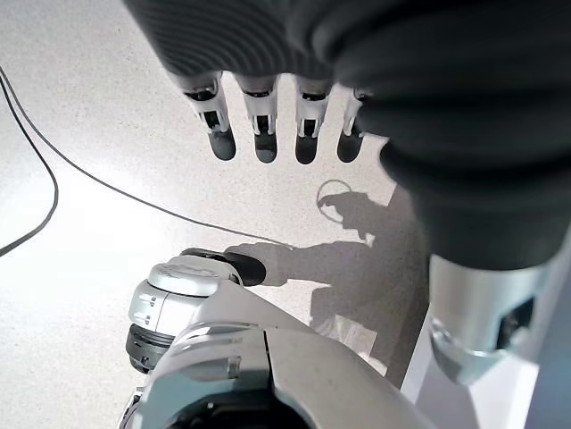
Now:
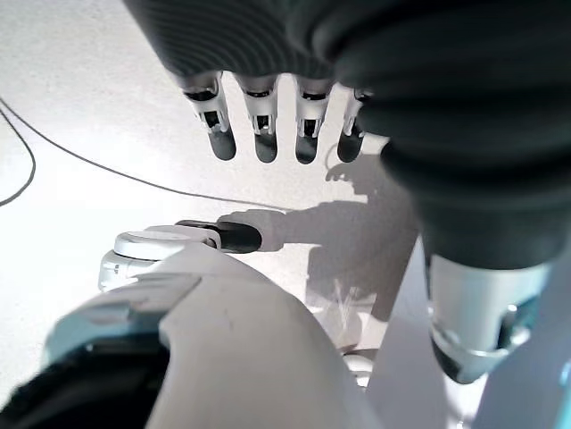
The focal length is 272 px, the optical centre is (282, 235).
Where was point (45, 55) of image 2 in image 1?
[77, 90]
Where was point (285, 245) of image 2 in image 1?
[289, 280]
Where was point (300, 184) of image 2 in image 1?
[306, 221]
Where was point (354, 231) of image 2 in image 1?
[356, 268]
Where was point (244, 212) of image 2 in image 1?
[252, 245]
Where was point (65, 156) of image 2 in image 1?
[83, 183]
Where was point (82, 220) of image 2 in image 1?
[91, 245]
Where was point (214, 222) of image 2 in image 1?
[222, 253]
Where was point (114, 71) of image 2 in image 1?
[141, 109]
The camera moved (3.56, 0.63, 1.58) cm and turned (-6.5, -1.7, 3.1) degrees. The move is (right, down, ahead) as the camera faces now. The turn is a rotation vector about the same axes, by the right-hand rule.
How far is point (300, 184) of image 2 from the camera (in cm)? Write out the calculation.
In image 1: (306, 221)
Lens distortion: small
Without the rotation = (306, 221) rotated by (6.5, 1.7, -3.1) degrees = (313, 188)
Shift in x = 313 − 300 = 13 px
Pixels from centre = 313 − 282 = 31 px
Depth = (focal length × move right − pixels from centre × move ahead) ÷ shift = (272 × 3.56 − 31 × 1.58) ÷ 13 = (968.32 − 48.98) ÷ 13 = 919.34 ÷ 13 = 70.7 cm
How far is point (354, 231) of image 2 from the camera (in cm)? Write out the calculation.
In image 1: (356, 268)
Lens distortion: small
Without the rotation = (356, 268) rotated by (6.5, 1.7, -3.1) degrees = (365, 233)
Shift in x = 365 − 354 = 11 px
Pixels from centre = 365 − 282 = 83 px
Depth = (focal length × move right − pixels from centre × move ahead) ÷ shift = (272 × 3.56 − 83 × 1.58) ÷ 11 = (968.32 − 131.14) ÷ 11 = 837.18 ÷ 11 = 76.1 cm
